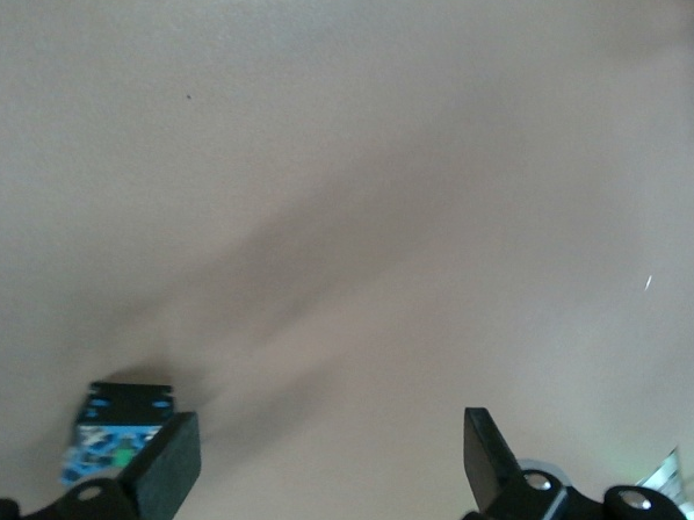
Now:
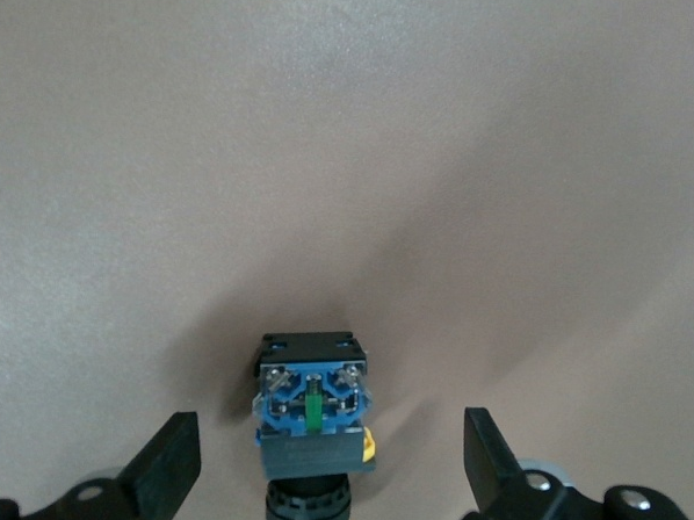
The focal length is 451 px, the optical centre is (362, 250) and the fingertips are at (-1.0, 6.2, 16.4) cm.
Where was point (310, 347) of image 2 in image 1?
[128, 406]
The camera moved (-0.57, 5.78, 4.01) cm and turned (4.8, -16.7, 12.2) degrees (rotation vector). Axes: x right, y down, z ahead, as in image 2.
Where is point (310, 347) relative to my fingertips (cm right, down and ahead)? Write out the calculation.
Same point in image 1: (128, 406)
Lens distortion: small
With the camera's turn undone = (128, 406) rotated by (-4.8, 16.7, -12.2) degrees = (309, 464)
Parallax in y = 464 - 347 = 117 px
Pixels from centre = 464 - 250 = 214 px
Depth = (focal length × move down - pixels from centre × move ahead) / parallax = (451 × 5.78 - 214 × 4.01) / 117 = (2606.78 - 858.14) / 117 = 1748.64 / 117 = 14.9 cm
Right of the camera = (x - centre x) × depth / focal length = (310 - 362) × 14.9 / 451 = -1.7 cm
Down from the camera = (y - centre y) × depth / focal length = (347 - 250) × 14.9 / 451 = 3.2 cm
From the fingertips = (right, down, depth) - fingertips = (-1.7, 3.2, 14.9) - (-1.0, 6.2, 16.4) = (-0.7, -3.0, -1.5) cm
Between the fingers? no
